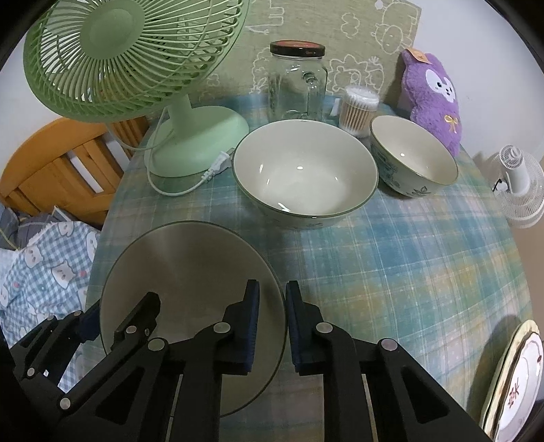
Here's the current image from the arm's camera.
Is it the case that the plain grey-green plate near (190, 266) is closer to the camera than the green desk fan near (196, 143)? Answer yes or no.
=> Yes
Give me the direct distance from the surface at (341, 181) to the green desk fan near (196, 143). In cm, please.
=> I'd say 20.0 cm.
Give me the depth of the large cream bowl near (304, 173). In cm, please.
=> It's about 22.0 cm away.
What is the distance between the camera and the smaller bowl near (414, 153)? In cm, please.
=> Approximately 23.8 cm.
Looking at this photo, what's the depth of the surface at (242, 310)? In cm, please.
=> 8.8 cm from the camera.
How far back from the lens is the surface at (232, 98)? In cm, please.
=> Looks like 36.5 cm.
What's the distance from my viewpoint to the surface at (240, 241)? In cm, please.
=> Looks like 12.8 cm.
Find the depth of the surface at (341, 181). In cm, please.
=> It's roughly 20.9 cm from the lens.
